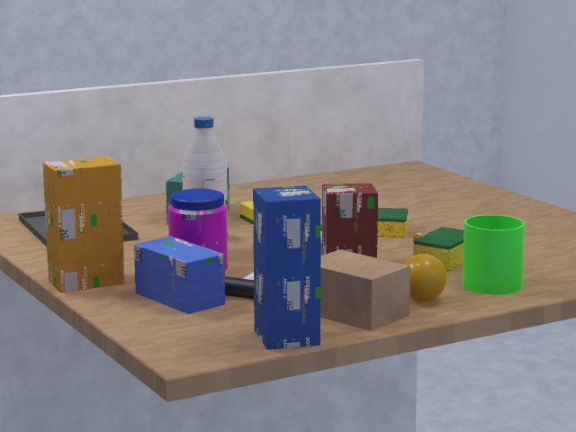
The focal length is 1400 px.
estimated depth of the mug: 198 cm
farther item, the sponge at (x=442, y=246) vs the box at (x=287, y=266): the sponge
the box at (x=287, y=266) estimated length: 21 cm
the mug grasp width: 8 cm
